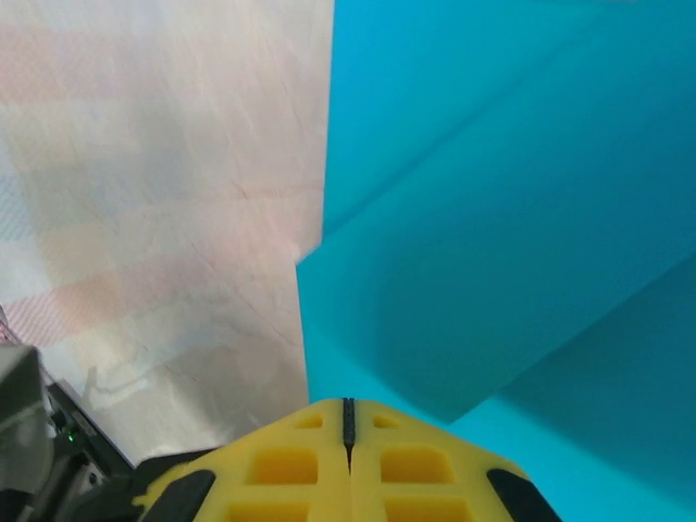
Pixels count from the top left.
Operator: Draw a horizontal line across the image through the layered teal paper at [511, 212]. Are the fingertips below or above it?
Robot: below
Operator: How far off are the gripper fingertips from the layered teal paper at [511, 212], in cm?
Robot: about 5.5 cm
